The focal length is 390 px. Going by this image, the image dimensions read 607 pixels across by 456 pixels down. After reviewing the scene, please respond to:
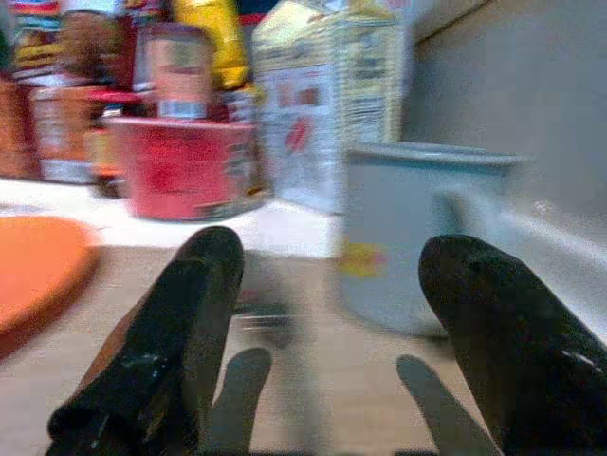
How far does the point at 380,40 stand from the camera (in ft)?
1.086

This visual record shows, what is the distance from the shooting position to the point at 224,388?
0.127 meters

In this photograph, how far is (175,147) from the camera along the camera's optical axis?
297 mm

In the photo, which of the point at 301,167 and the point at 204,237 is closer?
the point at 204,237

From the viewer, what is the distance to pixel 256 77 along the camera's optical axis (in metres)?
0.414

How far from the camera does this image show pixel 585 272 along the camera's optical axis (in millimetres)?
197

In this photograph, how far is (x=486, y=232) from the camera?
5.47 inches

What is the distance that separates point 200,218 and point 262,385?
21.4 centimetres

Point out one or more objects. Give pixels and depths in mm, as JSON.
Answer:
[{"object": "carton", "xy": [327, 105], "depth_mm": 341}, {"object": "grey mug", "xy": [417, 232], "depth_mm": 151}]

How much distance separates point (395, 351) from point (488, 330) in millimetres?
87

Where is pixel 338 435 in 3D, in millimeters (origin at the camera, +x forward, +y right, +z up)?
(110, 10, -60)

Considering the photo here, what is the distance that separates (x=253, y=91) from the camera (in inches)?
16.86

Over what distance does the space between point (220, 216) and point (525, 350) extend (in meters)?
0.292

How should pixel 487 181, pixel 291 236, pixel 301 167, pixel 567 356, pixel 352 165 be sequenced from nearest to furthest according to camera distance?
pixel 567 356 → pixel 487 181 → pixel 352 165 → pixel 291 236 → pixel 301 167

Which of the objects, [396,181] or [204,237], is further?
[396,181]

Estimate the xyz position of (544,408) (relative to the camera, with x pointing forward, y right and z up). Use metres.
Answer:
(0.060, 0.038, -0.029)

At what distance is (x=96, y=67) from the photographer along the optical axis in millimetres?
416

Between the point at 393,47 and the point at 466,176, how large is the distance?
0.800ft
